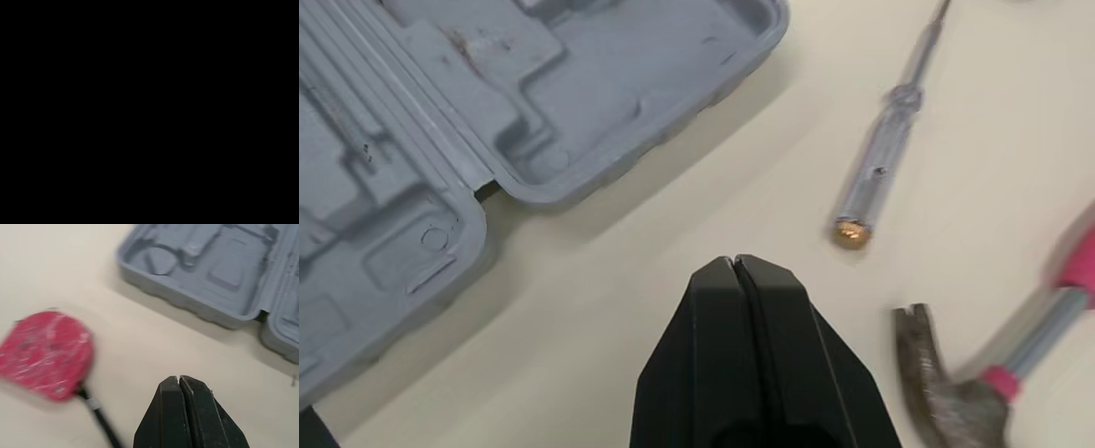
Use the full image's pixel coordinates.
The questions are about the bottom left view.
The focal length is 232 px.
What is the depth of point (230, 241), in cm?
21.6
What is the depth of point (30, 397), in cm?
15.7
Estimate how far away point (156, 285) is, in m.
0.178
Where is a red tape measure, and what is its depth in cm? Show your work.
Location: (39, 353)
Opposite edges: (26, 388), (58, 311)
Size in pixels = √((58 − 26)² + (388 − 311)²) = 83 px
Real size ≈ 5.7 cm
Distance = focal length × real size ÷ size in pixels = 232 × 5.7 ÷ 83 = 15.9 cm
